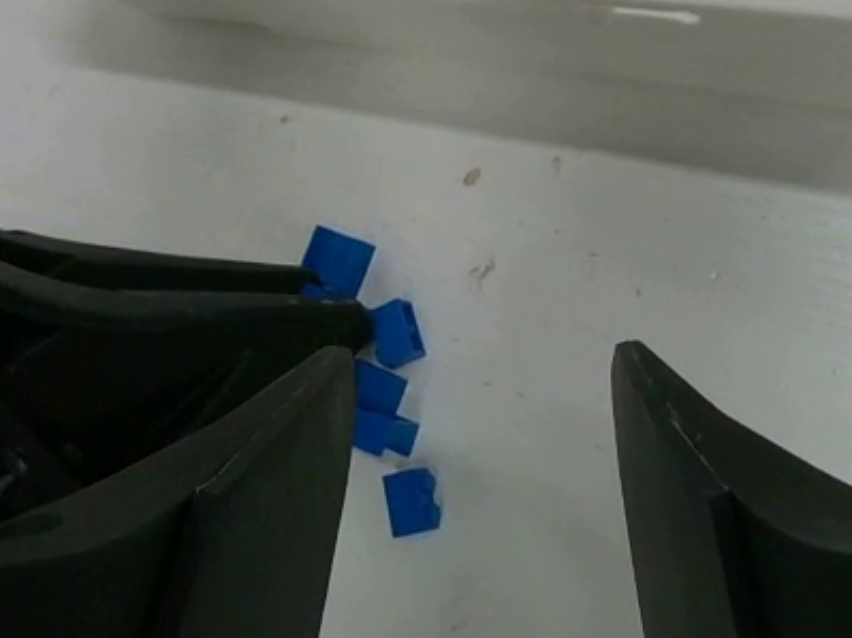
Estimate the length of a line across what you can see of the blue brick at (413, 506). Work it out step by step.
True size ≈ 1.6 cm
Edges: (407, 470), (418, 533)
Apparent size = √((418 - 407)² + (533 - 470)²) = 64 px
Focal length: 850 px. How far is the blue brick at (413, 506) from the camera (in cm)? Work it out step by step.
Distance from the camera = focal length × true size / apparent size = 850 × 1.6 / 64 = 21.2 cm
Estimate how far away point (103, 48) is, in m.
0.303
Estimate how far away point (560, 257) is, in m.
0.217
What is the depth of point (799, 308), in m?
0.192
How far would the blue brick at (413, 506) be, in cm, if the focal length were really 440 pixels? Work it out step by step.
Distance from the camera = focal length × true size / apparent size = 440 × 1.6 / 64 = 11.0 cm
